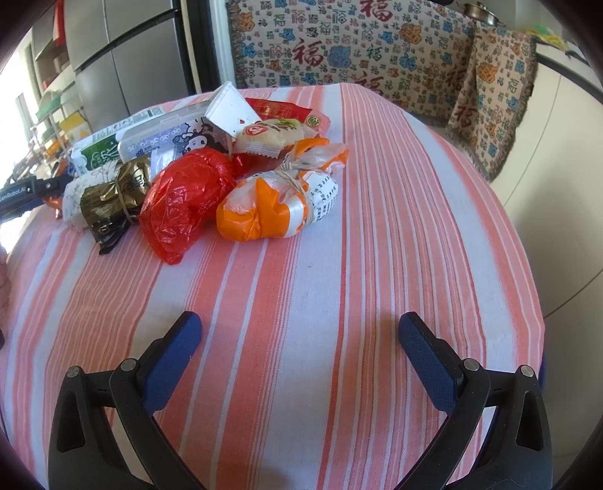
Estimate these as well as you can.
depth reading for point [186, 296] (cm):
11.2
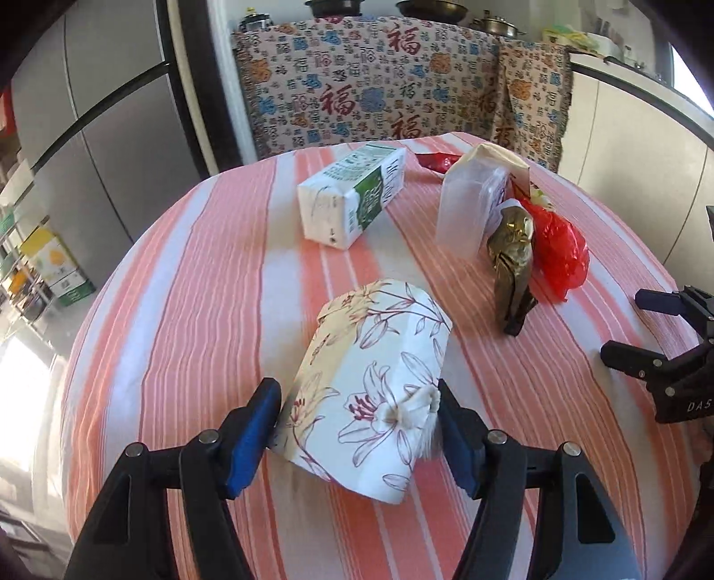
depth reading for point [141, 315] (cm):
16.3
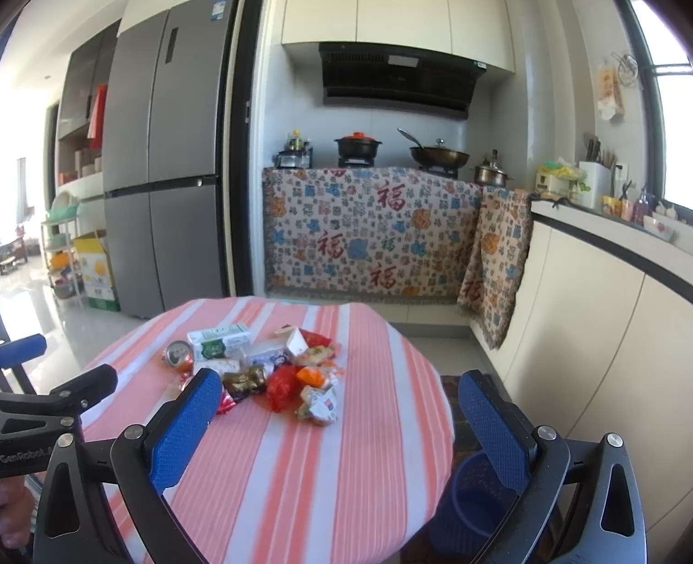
depth reading for point [545, 268] (cm):
74.1
